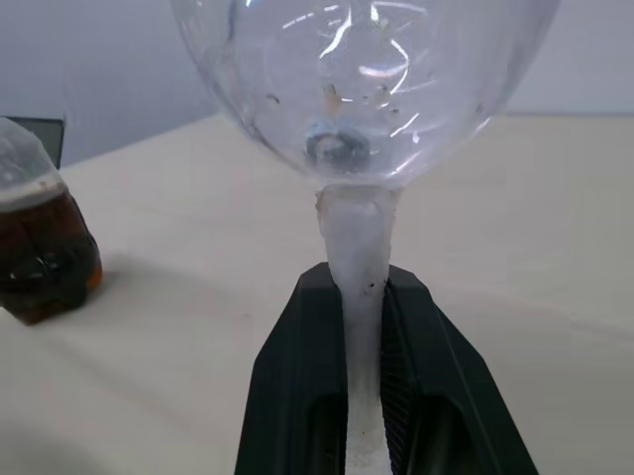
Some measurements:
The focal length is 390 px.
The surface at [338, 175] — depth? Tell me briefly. Looking through the camera, the surface at [338, 175] is about 0.077 meters away.
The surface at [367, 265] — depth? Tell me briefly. Looking through the camera, the surface at [367, 265] is about 0.074 meters away.
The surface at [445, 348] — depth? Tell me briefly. Looking through the camera, the surface at [445, 348] is about 0.065 meters away.
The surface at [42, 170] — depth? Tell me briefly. Looking through the camera, the surface at [42, 170] is about 0.240 meters away.
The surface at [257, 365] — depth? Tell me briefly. Looking through the camera, the surface at [257, 365] is about 0.065 meters away.
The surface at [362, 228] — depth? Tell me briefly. Looking through the camera, the surface at [362, 228] is about 0.068 meters away.
